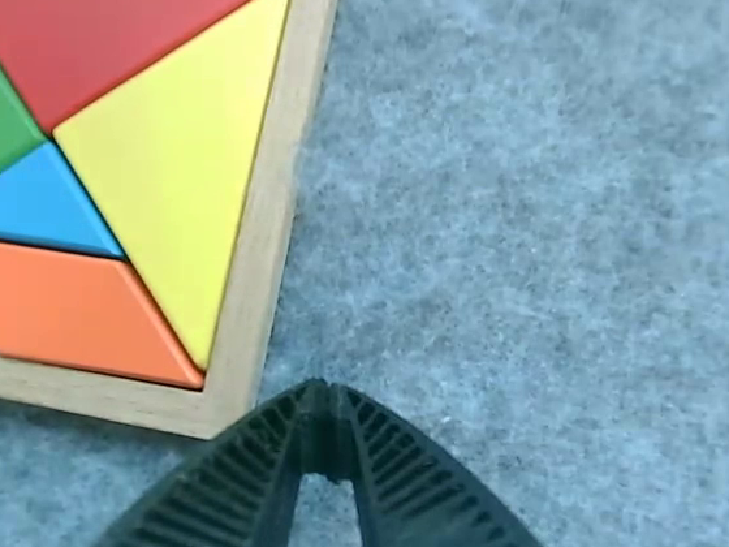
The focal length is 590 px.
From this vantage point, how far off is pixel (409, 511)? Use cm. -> ~8.7 cm
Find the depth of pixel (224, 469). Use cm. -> ~9.5 cm
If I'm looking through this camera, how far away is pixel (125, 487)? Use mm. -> ~134 mm
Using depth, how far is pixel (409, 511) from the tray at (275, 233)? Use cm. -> ~6.9 cm
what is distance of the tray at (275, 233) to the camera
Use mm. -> ~133 mm
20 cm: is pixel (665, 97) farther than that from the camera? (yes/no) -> no
